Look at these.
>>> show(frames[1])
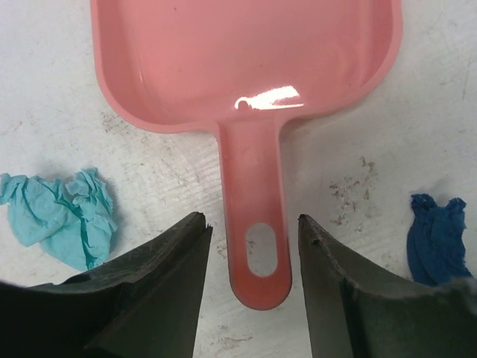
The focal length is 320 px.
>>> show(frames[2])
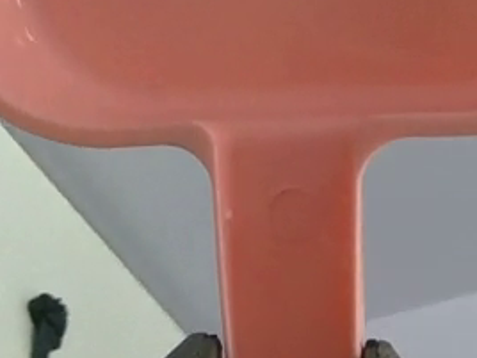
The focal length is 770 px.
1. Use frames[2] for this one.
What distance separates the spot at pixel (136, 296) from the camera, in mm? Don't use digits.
One thousand thirty-nine millimetres.
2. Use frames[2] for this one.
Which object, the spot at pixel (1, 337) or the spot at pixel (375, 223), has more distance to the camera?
The spot at pixel (375, 223).
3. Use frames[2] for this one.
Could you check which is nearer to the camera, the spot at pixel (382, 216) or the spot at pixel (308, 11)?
The spot at pixel (308, 11).
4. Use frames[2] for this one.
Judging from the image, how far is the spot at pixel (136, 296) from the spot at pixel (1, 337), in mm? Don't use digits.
Three hundred eleven millimetres.
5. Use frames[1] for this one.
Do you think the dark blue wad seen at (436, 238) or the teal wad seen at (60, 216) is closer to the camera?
The dark blue wad.
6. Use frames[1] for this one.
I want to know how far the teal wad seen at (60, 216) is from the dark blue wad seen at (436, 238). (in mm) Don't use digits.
One hundred ninety-five millimetres.
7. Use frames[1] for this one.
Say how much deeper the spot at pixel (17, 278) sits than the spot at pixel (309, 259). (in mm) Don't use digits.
One hundred three millimetres.
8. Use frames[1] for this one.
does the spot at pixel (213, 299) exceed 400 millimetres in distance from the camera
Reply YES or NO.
NO.
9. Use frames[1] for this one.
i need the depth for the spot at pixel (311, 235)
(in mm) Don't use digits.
One hundred nine millimetres.
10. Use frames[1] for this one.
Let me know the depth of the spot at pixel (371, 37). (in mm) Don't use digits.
One hundred fifty-two millimetres.
